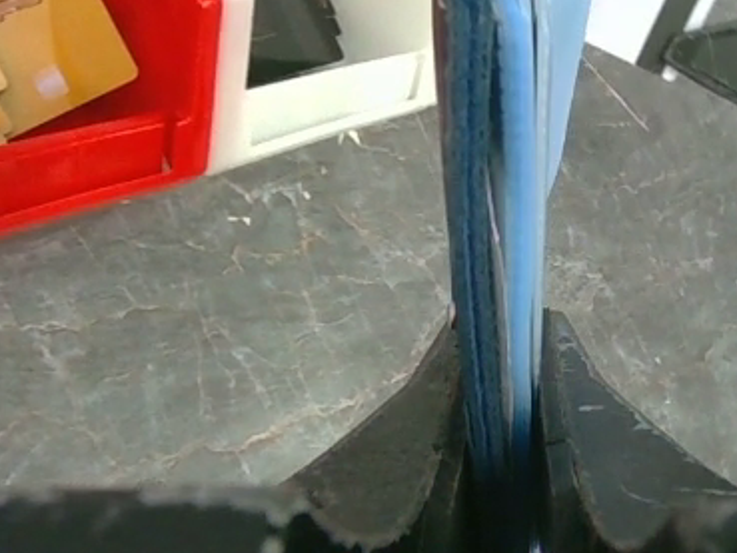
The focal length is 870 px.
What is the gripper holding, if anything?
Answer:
It is holding something thin, blue and layered upright between its dark fingers.
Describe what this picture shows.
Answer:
A gripper with dark fingers holds a thin, layered blue item over a grey, veined surface, with a red bin holding yellowish card-like items and a white bin holding dark items at the upper left.
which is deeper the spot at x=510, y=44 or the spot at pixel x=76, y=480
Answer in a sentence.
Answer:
Of the spot at x=510, y=44 and the spot at pixel x=76, y=480, the one farther from the camera is the spot at pixel x=76, y=480.
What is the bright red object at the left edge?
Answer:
It is a red plastic bin or tray.
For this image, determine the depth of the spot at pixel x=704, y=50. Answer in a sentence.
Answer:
The camera is separated from the spot at pixel x=704, y=50 by 13.0 inches.
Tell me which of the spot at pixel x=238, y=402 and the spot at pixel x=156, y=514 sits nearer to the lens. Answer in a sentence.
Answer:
Comparing the spot at pixel x=238, y=402 and the spot at pixel x=156, y=514, the smaller distance from the camera belongs to the spot at pixel x=156, y=514.
